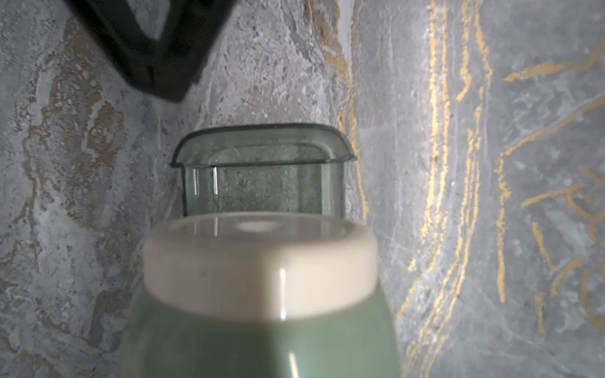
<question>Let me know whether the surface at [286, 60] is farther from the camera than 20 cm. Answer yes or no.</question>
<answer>no</answer>
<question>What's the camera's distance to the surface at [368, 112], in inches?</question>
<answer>I'd estimate 4.8 in.</answer>
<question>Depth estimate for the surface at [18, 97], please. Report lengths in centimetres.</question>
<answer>About 11.7 cm.</answer>
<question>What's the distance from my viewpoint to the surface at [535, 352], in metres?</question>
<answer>Around 0.128 m.</answer>
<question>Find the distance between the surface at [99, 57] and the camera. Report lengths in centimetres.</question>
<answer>Roughly 11.7 cm from the viewpoint.</answer>
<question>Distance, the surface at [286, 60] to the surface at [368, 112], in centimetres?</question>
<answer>The distance is about 3.5 cm.</answer>
